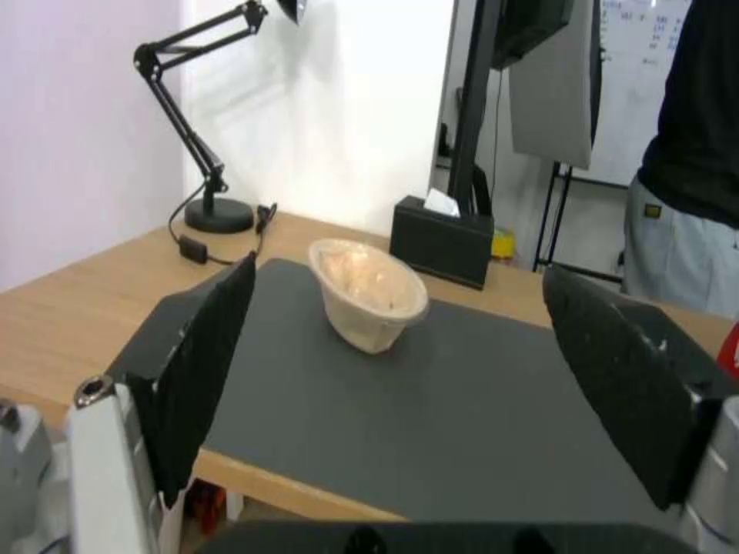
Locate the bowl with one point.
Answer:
[369,296]

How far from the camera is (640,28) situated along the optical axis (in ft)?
7.768

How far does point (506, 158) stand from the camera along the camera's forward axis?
3123mm

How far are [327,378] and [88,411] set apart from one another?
1.243ft

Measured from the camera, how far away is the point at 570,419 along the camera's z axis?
445 mm

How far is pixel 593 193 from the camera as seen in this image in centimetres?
286.7

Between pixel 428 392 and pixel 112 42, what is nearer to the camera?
pixel 428 392

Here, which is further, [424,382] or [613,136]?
[613,136]

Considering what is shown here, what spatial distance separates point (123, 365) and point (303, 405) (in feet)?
1.095

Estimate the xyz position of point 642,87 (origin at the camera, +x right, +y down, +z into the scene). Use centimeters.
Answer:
(180.4, -93.5, 243.5)

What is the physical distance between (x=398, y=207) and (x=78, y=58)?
773mm

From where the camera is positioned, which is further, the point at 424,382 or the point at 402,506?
the point at 424,382

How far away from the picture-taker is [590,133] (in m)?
1.763

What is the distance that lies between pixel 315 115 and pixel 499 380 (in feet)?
2.166

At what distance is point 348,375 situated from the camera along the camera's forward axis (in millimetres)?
452

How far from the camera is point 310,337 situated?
0.504m

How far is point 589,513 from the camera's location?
1.117 feet

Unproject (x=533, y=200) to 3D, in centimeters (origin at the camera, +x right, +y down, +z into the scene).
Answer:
(139.3, -48.5, 315.6)
